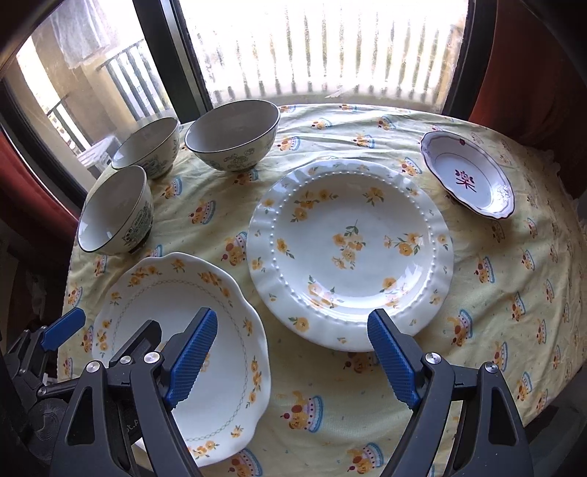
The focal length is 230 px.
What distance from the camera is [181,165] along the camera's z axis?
316mm

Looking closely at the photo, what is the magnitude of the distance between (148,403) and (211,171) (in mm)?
313

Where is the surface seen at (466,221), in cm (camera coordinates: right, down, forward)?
(23.3, -4.0, 23.4)

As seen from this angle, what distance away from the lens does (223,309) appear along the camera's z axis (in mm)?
198

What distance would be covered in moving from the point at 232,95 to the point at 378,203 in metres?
0.55

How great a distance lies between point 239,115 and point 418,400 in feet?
1.16

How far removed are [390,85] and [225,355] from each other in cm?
70.2

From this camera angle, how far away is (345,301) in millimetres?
196

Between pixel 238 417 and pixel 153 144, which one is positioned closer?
pixel 238 417

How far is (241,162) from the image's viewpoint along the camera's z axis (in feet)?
0.81

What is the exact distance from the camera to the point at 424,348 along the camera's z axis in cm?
17.7

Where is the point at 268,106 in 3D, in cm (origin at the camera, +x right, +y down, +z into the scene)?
(-3.1, -19.7, 26.1)

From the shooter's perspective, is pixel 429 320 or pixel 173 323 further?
pixel 173 323

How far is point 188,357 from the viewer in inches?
3.02

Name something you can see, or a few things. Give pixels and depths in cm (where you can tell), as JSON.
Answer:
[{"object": "dark-framed window", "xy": [165, 54]}, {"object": "scalloped white plate", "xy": [165, 294], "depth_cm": 21.4}]

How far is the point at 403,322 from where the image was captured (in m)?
0.16

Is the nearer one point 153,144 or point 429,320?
point 429,320

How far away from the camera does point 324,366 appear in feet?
0.60
